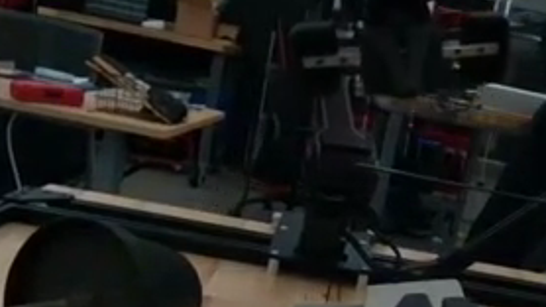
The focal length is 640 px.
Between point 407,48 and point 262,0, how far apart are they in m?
4.130

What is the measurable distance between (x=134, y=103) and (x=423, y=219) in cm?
160.7

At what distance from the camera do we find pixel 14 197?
2.806 ft

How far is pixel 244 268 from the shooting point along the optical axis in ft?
2.500

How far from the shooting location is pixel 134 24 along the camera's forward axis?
437.8cm

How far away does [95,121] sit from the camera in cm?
222.8

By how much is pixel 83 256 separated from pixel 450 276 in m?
0.466

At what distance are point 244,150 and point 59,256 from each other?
429.4 cm

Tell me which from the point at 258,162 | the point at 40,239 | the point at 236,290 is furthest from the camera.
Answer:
the point at 258,162

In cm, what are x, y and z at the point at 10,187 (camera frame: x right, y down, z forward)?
(-111.6, 16.0, 297.1)

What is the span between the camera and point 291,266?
771 mm

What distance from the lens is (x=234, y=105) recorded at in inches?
184.47

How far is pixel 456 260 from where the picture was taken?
761 mm

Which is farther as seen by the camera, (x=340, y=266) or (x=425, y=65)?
(x=340, y=266)

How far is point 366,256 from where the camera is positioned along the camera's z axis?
76.5 cm

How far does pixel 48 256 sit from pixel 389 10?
1.119 feet

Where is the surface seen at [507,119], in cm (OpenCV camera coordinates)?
(100.6, -15.2, 263.8)

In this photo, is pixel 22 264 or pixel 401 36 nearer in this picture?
pixel 22 264

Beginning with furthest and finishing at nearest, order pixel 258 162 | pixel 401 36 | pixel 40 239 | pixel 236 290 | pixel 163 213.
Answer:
pixel 258 162, pixel 163 213, pixel 236 290, pixel 401 36, pixel 40 239

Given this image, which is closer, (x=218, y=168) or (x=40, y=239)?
(x=40, y=239)

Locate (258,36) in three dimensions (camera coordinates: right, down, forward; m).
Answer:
(-0.079, -0.798, 4.591)

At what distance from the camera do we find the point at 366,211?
0.780 m

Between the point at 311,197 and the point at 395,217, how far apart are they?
2.594 meters
